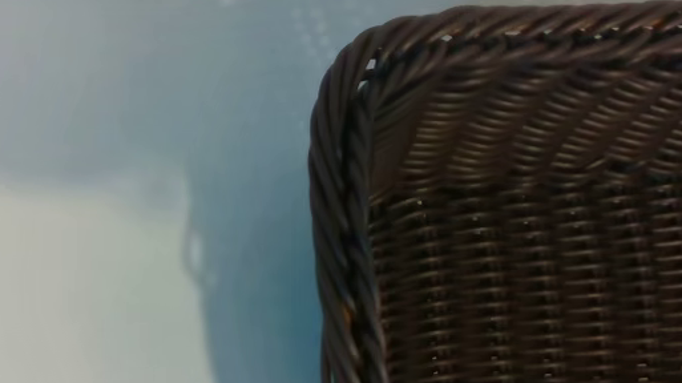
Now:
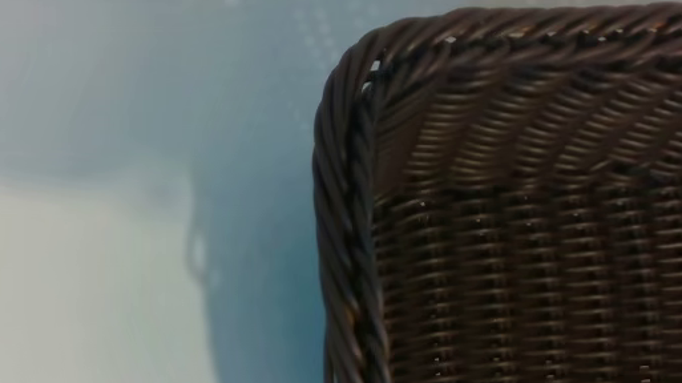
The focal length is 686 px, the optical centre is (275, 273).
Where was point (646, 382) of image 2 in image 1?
[644, 380]
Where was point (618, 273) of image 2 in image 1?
[616, 271]
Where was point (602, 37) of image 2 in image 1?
[598, 35]
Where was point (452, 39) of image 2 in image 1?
[448, 37]
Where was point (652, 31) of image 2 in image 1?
[648, 28]
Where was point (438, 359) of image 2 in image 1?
[435, 358]
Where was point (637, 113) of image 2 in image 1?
[633, 111]
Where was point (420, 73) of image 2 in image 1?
[416, 72]
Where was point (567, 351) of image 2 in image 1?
[564, 350]
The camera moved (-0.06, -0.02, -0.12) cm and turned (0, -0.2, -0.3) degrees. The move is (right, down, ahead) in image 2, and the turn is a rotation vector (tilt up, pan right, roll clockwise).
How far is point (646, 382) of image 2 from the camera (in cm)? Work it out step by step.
Match in image 1: (644, 380)
Lens distortion: small
Corrected for the turn = (644, 380) rotated by (0, 0.2, 0.3) degrees = (647, 382)
Parallax in x = 647 - 646 = 1 px, too small to triangulate
Depth by eye ≈ 44.1 cm
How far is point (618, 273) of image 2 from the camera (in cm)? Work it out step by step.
Match in image 1: (616, 271)
Lens distortion: small
Corrected for the turn = (616, 271) rotated by (0, 0.2, 0.3) degrees = (619, 273)
Parallax in x = 619 - 618 = 1 px, too small to triangulate
Depth by eye ≈ 44.4 cm
